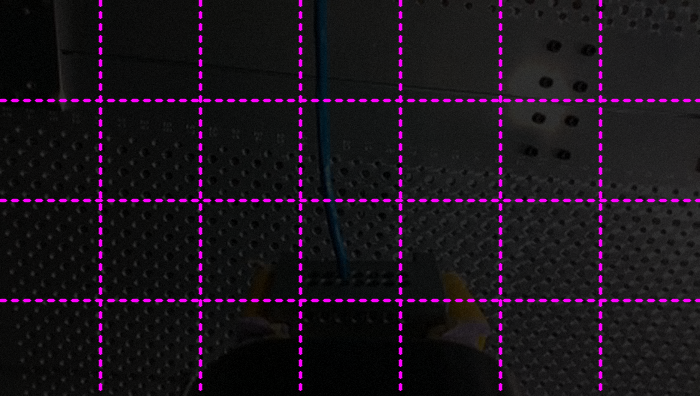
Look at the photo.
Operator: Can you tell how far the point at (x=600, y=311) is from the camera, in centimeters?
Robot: 50.6
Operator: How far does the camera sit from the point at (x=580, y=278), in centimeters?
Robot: 49.5
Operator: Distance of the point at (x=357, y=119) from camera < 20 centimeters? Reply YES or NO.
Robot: NO.
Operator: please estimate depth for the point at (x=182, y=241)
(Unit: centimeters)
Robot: 47.8
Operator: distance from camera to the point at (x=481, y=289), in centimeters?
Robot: 49.8
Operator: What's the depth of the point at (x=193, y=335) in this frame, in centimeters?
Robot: 51.0
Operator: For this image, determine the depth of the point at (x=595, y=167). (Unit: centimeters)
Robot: 45.9
